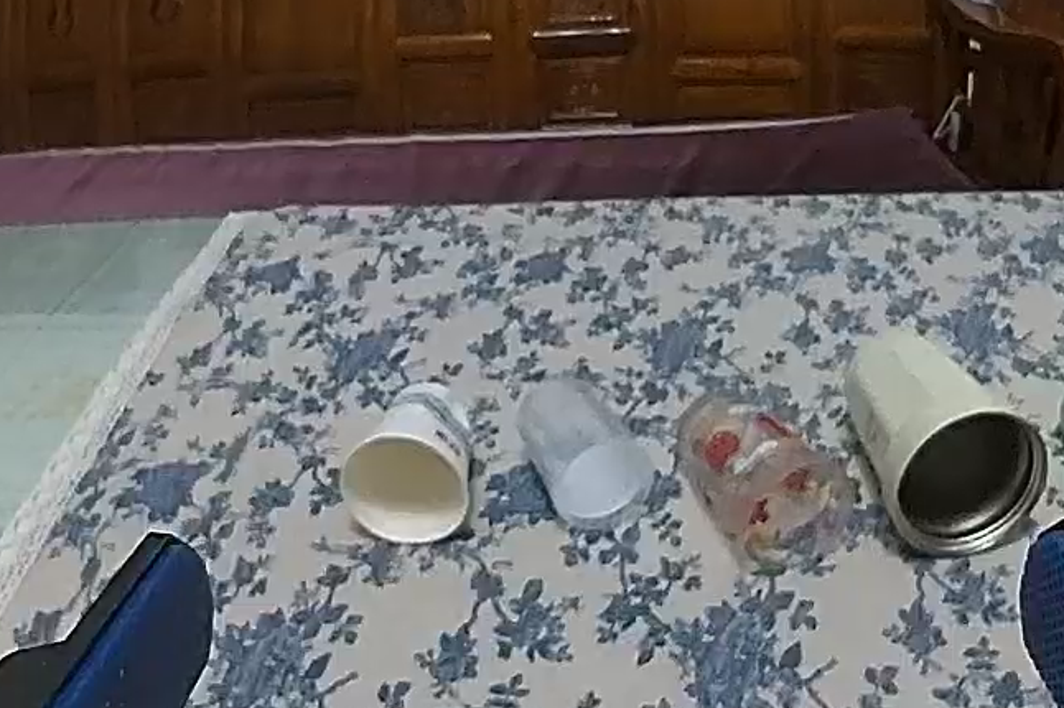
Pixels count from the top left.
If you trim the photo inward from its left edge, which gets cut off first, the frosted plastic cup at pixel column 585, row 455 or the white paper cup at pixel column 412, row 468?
the white paper cup

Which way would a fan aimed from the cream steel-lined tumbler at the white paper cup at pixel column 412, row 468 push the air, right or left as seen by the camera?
left

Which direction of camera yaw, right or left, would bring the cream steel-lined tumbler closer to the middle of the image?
right

